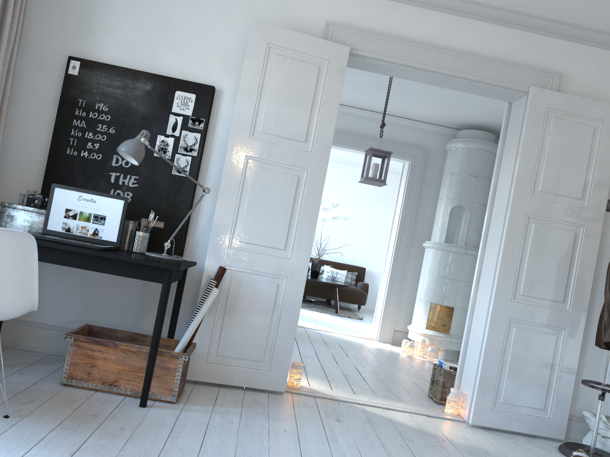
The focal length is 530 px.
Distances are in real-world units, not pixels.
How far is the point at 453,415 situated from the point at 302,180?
1.96 metres

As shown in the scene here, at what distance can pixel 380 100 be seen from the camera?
606cm

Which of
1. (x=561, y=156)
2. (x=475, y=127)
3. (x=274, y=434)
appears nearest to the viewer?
(x=274, y=434)

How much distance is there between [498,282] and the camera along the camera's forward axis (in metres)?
3.57

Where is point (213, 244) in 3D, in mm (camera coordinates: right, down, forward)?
(-578, 42, 3339)

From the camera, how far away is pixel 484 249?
393 centimetres

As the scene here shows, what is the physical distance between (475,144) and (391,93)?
122cm

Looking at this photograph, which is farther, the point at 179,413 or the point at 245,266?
the point at 245,266

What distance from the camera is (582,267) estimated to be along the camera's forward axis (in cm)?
361

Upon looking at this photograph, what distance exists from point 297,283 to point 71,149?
169cm

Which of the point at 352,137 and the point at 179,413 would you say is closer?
the point at 179,413

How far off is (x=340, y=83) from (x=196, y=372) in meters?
2.09

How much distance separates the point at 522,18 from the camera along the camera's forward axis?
141 inches

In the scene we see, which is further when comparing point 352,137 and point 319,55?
point 352,137

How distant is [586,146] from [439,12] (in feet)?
4.47

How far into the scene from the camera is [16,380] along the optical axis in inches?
110

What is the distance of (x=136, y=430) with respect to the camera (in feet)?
7.99

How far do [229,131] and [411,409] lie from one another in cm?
228

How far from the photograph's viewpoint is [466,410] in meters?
3.67

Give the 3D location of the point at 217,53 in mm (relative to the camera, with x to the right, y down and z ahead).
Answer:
(-582, -1234, 3520)

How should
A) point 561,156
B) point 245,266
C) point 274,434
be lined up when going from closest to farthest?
1. point 274,434
2. point 245,266
3. point 561,156

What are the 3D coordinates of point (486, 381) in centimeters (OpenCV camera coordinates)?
(122, 96, 355)

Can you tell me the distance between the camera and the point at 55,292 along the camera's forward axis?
11.3 ft
